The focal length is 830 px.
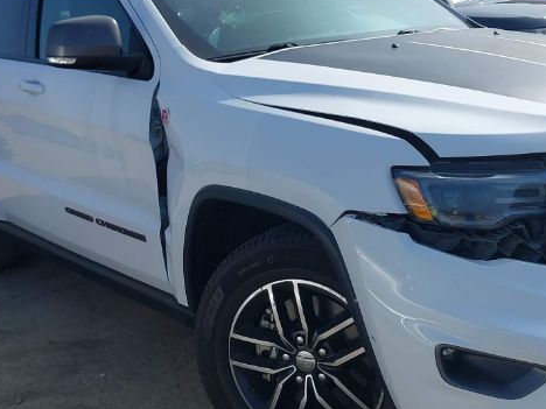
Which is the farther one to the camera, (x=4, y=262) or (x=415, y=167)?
(x=4, y=262)

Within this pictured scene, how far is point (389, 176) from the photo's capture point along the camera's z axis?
2.36 meters

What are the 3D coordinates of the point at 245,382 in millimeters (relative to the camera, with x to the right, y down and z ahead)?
(-95, 627, 2965)

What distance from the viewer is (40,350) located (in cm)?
422

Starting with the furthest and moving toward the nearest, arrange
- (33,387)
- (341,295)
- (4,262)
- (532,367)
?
(4,262), (33,387), (341,295), (532,367)

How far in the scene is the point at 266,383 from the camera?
2.97 metres

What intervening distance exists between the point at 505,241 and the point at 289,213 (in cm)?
69

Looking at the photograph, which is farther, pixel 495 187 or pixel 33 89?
pixel 33 89

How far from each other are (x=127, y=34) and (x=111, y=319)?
174cm

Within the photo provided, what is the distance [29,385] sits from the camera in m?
3.85

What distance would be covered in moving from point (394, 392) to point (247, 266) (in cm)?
68

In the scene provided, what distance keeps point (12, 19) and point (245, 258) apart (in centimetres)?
227

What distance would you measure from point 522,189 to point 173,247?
1420 millimetres

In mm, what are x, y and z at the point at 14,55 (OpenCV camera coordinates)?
(-1291, -749, 4255)

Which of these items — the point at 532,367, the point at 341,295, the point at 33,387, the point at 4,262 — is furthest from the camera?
the point at 4,262

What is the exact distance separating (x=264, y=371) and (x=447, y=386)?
795 mm

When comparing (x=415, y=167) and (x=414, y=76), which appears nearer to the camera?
(x=415, y=167)

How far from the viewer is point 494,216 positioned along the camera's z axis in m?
2.26

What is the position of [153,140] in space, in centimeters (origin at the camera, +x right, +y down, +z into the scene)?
(-45, -24, 317)

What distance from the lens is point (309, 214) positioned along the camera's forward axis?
2558 mm

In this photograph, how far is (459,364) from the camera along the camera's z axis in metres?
2.31

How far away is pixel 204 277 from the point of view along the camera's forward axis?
3.20 metres

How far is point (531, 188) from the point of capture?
7.51 ft
